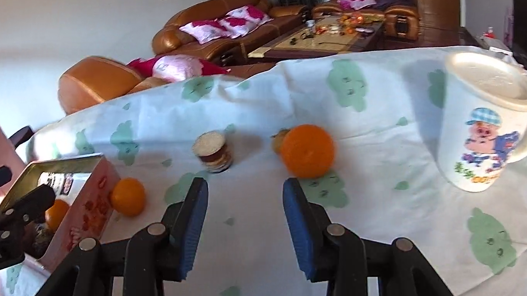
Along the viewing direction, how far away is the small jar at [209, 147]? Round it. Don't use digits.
nine inches

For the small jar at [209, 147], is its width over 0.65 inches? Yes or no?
yes

